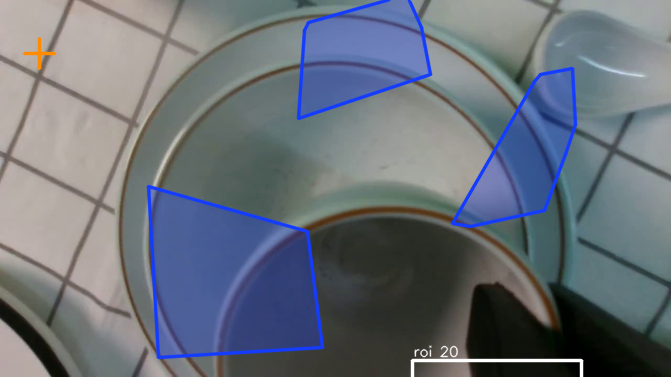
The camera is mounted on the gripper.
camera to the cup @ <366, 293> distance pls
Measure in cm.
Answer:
roughly 18.6 centimetres
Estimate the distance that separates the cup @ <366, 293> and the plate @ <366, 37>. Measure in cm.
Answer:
roughly 10.3 centimetres
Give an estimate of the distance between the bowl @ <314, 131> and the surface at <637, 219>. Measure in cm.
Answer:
roughly 14.3 centimetres
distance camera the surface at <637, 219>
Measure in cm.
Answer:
roughly 20.4 centimetres
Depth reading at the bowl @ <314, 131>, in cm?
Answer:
roughly 20.4 centimetres
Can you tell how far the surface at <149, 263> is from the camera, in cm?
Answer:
roughly 20.6 centimetres
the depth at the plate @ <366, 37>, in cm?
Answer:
roughly 19.3 centimetres
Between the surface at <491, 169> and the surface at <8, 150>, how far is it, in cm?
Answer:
roughly 22.1 centimetres
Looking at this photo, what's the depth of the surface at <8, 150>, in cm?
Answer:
roughly 22.4 centimetres
